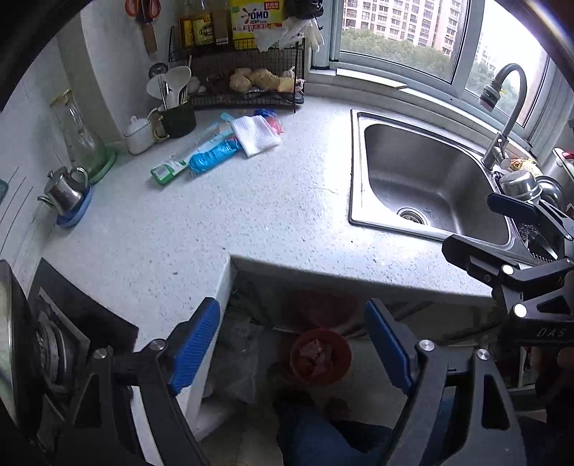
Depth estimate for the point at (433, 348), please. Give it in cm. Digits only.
6.9
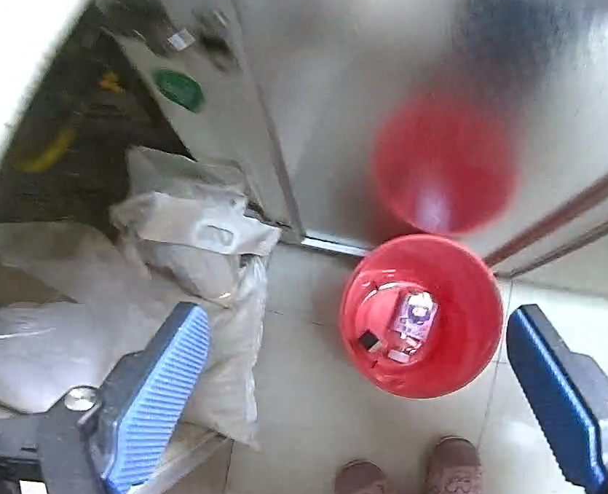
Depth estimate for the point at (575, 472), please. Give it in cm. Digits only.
6.4
